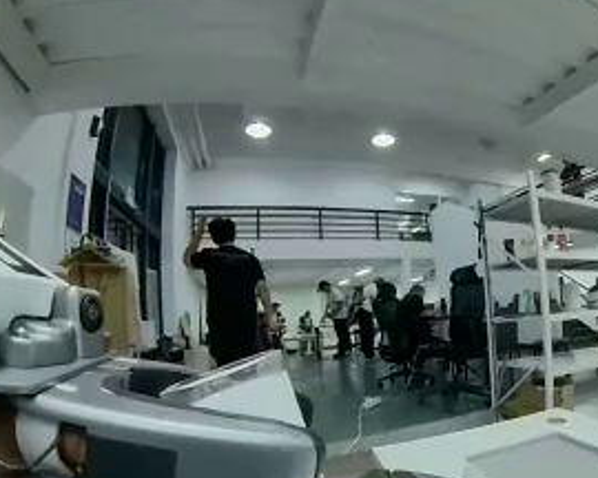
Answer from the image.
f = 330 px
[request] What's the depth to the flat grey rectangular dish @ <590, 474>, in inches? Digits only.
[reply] 11.0
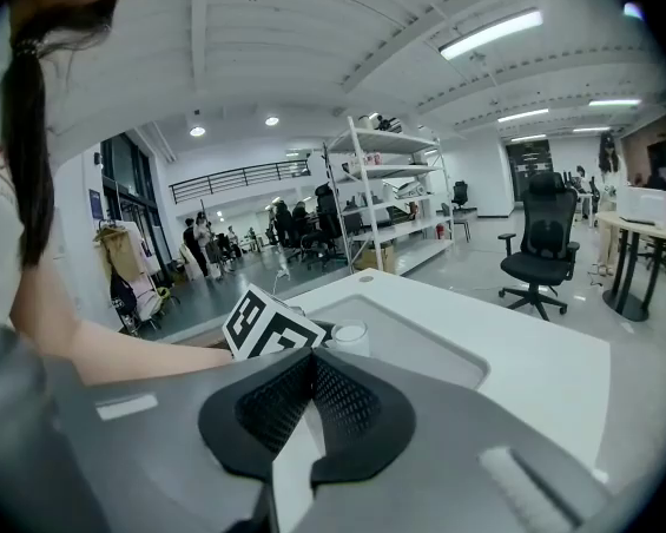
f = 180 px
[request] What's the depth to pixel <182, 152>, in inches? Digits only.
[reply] 172.8
